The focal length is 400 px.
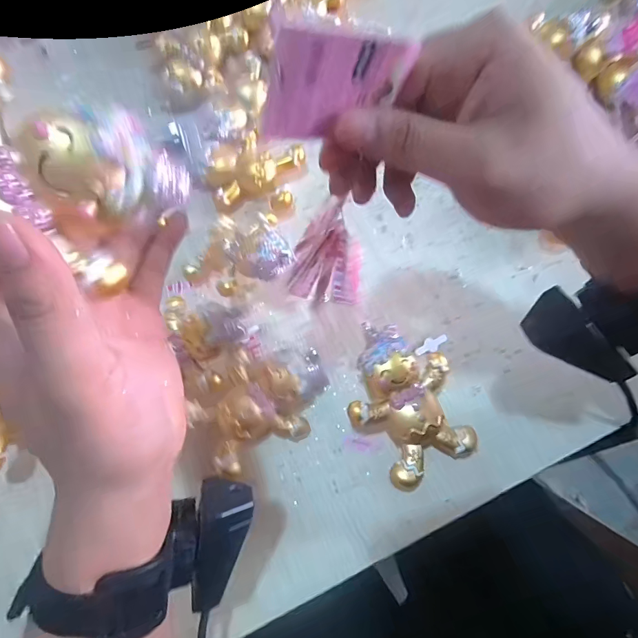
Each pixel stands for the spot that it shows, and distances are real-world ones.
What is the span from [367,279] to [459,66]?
0.733 feet

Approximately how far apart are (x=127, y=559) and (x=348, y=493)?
0.175 meters

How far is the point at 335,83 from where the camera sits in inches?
6.21

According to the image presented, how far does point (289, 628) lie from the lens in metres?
0.399

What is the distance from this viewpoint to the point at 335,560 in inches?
11.74

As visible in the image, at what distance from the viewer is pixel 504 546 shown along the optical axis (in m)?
0.423

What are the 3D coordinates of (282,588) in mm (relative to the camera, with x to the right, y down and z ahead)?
(-27, 198, 295)

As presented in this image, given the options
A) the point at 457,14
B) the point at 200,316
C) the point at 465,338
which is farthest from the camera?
the point at 457,14

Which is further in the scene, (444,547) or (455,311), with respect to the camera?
(444,547)

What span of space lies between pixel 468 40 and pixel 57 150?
0.517ft

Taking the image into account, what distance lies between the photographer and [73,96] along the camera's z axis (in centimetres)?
49.3

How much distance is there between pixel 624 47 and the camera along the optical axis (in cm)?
40.8

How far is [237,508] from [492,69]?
242 mm

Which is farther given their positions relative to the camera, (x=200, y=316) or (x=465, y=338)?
(x=465, y=338)

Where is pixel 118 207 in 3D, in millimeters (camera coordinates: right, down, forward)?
(-71, -39, 141)

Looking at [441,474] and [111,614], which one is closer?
[111,614]

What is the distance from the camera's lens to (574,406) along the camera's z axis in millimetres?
329

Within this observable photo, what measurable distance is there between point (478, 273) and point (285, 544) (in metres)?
0.283

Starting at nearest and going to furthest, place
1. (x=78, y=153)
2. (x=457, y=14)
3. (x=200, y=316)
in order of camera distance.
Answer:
(x=78, y=153)
(x=200, y=316)
(x=457, y=14)

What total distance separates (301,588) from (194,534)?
0.121 meters

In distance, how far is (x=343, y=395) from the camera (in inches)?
13.48

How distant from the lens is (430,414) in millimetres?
314

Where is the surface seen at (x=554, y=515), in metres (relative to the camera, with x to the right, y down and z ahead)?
(0.240, 0.200, 0.409)
